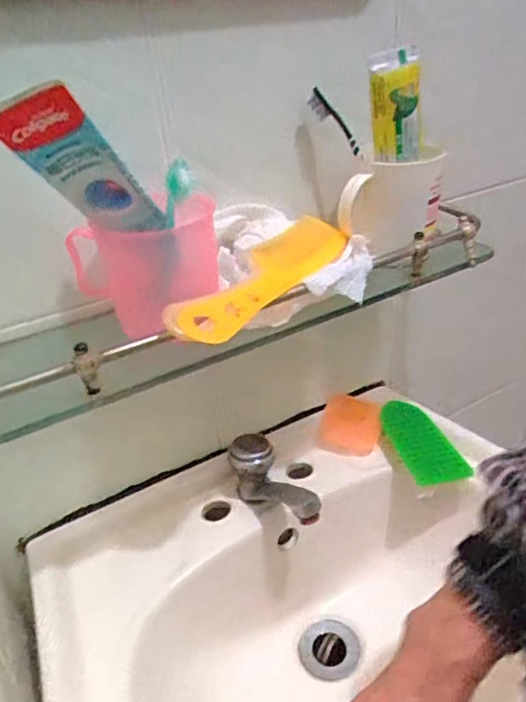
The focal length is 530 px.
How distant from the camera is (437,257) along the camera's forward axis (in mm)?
478

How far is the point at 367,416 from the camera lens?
0.618 metres

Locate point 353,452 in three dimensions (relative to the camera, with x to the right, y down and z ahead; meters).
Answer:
(0.101, 0.114, 0.595)

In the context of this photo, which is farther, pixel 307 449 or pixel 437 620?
pixel 307 449

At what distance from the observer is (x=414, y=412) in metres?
0.612

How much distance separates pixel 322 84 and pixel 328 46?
0.083 meters

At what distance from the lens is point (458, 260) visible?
0.490m

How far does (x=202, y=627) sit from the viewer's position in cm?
47.7

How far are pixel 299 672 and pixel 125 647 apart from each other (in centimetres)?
18.4

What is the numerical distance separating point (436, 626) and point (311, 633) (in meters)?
0.290

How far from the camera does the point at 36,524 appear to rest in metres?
0.520

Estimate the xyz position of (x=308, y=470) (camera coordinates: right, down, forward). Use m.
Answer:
(0.050, 0.131, 0.579)

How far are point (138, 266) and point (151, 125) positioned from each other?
0.696 ft

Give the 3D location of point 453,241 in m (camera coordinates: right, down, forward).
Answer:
(0.174, -0.100, 0.483)

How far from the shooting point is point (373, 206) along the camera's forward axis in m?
0.505

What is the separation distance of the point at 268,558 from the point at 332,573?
0.076 meters

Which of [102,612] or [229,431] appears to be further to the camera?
[229,431]

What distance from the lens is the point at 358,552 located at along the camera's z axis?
1.858 ft

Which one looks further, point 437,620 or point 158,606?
point 158,606

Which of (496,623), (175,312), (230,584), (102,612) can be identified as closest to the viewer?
(496,623)

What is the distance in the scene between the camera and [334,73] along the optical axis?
0.532m

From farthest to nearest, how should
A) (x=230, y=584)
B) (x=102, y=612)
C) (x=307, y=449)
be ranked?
1. (x=307, y=449)
2. (x=230, y=584)
3. (x=102, y=612)

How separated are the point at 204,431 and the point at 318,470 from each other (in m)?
0.139
